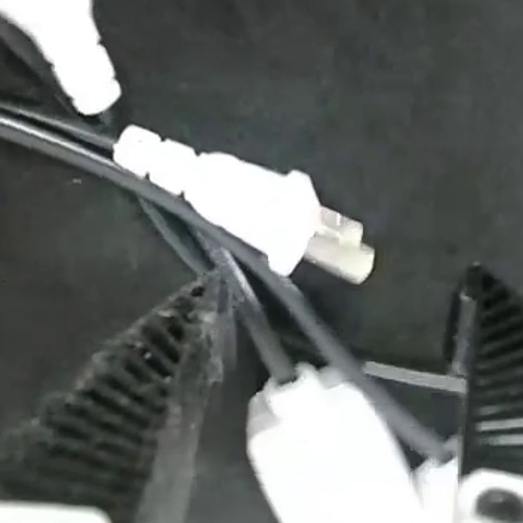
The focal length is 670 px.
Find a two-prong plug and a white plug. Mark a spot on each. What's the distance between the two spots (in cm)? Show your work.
Two-prong plug: at (240, 199), depth ≈ 13.9 cm
White plug: at (322, 465), depth ≈ 16.0 cm
Offset in the image plane ≈ 6.6 cm
Depth offset = 16.0 - 13.9 = 2.1 cm
Distance = √(offset in the image plane² + depth offset²) = √(6.6² + 2.1²) = 6.9 cm
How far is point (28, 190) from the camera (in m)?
0.143
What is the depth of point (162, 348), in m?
0.106
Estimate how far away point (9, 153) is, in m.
0.140
